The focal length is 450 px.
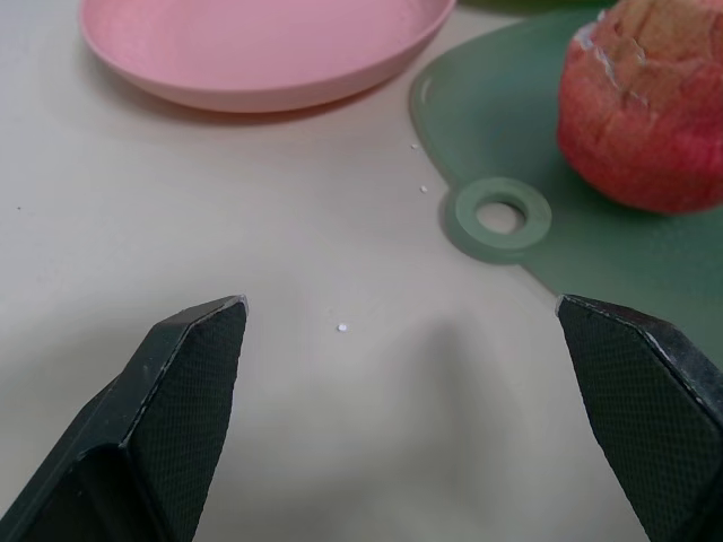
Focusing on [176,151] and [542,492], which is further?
[176,151]

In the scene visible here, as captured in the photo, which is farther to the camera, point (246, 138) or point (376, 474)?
point (246, 138)

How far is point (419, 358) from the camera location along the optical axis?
0.130 meters

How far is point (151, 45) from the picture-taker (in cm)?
22.6

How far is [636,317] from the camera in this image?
7.8 cm

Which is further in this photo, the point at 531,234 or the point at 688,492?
the point at 531,234

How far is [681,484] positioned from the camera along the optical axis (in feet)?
0.205

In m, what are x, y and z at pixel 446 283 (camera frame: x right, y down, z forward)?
(0.028, 0.004, 0.145)

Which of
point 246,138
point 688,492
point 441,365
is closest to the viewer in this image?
point 688,492

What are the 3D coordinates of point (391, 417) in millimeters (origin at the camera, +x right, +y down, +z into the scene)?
(8, 39, 120)

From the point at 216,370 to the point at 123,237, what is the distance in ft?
0.343

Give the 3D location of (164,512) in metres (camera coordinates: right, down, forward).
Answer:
(-0.028, 0.034, 0.062)

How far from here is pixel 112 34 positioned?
22.5cm

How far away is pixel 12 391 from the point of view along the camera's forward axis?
0.127 meters

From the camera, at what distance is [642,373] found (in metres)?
0.071

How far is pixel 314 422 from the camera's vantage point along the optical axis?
118mm

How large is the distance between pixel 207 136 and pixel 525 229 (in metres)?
0.136

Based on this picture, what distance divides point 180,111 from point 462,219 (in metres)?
0.138

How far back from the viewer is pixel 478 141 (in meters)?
0.183

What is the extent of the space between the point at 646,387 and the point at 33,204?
0.206m

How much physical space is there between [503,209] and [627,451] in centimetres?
10.2

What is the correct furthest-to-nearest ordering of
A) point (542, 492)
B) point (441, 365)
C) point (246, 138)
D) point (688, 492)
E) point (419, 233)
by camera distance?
point (246, 138), point (419, 233), point (441, 365), point (542, 492), point (688, 492)
